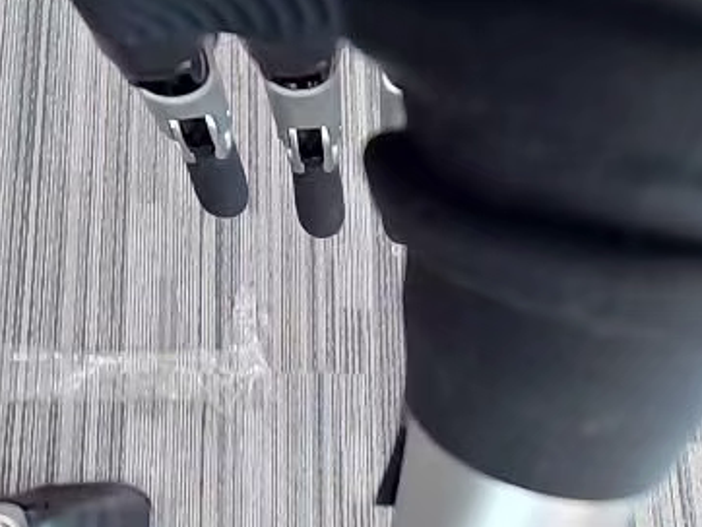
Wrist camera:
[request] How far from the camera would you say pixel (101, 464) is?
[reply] 54.0 centimeters
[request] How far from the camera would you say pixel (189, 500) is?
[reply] 55.4 centimeters
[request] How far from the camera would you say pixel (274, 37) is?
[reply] 6.8 centimeters
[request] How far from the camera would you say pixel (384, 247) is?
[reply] 70.3 centimeters
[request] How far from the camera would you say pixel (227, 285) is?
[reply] 62.1 centimeters
